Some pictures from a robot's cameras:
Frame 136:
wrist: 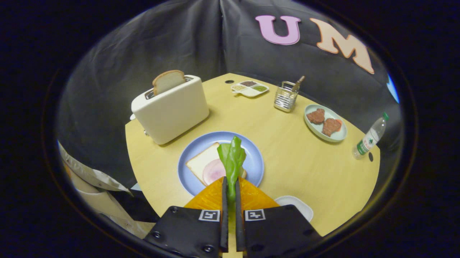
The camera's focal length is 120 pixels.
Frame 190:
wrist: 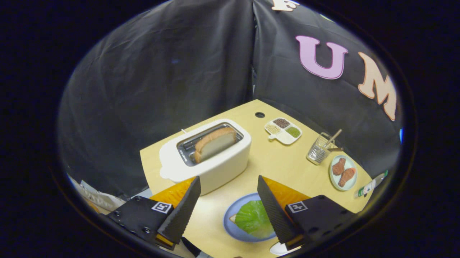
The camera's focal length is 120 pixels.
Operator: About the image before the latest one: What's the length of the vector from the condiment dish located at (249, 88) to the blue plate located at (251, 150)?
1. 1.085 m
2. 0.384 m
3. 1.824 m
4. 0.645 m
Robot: 2. 0.384 m
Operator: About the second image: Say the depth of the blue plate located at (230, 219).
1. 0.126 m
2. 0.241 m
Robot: 2. 0.241 m
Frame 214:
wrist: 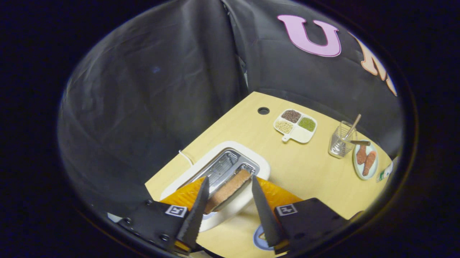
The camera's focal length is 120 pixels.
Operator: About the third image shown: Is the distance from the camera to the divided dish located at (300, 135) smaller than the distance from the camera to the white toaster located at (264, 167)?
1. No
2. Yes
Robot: 1. No
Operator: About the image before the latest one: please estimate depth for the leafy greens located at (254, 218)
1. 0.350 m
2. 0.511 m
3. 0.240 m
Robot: 3. 0.240 m
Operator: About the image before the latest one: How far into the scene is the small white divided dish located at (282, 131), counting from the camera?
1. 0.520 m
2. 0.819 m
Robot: 1. 0.520 m
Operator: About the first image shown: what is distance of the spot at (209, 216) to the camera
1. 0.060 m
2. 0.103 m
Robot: 1. 0.060 m
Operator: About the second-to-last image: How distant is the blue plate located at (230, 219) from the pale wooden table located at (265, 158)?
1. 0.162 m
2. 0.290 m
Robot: 2. 0.290 m
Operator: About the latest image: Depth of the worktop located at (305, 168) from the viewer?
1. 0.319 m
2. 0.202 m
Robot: 1. 0.319 m
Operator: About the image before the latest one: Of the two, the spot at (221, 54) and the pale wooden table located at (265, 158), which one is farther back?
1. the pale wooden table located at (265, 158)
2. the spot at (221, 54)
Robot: 2. the spot at (221, 54)
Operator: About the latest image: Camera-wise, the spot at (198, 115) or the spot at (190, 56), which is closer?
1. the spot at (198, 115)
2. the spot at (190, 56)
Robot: 2. the spot at (190, 56)
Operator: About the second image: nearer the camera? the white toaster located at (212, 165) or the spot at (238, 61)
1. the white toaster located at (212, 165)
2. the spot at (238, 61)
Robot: 1. the white toaster located at (212, 165)
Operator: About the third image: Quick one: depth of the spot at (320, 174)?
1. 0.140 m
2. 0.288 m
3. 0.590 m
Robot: 2. 0.288 m
